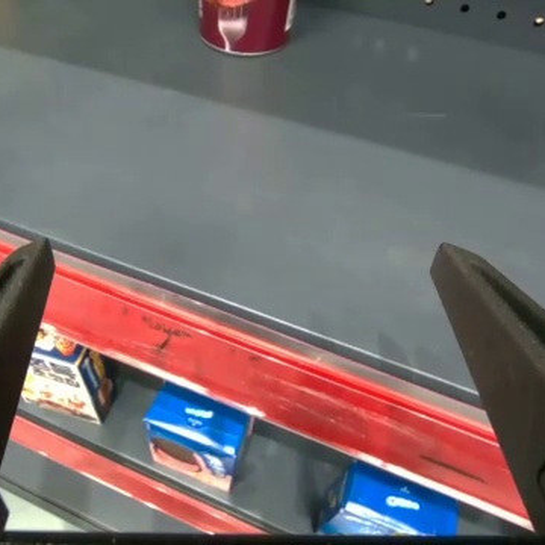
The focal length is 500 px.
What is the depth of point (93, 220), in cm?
26.7
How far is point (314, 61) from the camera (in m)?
0.361
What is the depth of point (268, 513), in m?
0.526
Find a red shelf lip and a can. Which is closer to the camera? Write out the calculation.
Red shelf lip: at (376, 417), depth ~ 22.9 cm
Can: at (246, 24), depth ~ 33.0 cm
Depths: 22.9 < 33.0
Answer: red shelf lip
